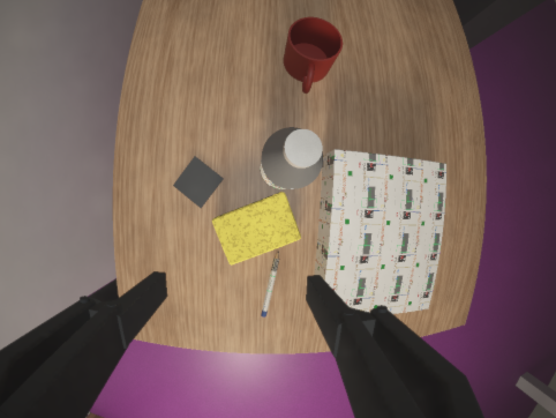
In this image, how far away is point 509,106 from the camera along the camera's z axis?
112.2 cm

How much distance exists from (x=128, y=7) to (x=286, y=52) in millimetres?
729

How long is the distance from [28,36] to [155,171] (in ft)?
1.389

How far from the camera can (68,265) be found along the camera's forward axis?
473 millimetres

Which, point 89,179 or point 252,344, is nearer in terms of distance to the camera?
point 252,344

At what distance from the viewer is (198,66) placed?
372mm

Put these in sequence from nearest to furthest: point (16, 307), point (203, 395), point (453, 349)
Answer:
point (16, 307) < point (203, 395) < point (453, 349)

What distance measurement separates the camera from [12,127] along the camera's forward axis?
0.873 ft

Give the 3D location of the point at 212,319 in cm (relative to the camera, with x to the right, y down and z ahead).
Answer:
(-11.1, 19.5, 40.7)

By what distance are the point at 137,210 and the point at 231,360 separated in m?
1.028

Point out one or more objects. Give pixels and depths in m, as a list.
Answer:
- box (381, 229): 0.346 m
- sponge (256, 228): 0.367 m
- tile (197, 181): 0.384 m
- pencil (270, 284): 0.401 m
- bottle (297, 154): 0.192 m
- mug (314, 45): 0.381 m

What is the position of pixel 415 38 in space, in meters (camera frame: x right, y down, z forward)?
(0.301, -0.351, 0.398)

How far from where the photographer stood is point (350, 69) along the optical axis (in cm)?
39.3

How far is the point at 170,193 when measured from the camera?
0.386 meters

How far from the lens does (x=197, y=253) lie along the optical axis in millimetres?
397

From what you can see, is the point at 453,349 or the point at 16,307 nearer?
the point at 16,307

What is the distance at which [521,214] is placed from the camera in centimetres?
118.5

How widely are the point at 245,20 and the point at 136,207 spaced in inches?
15.31
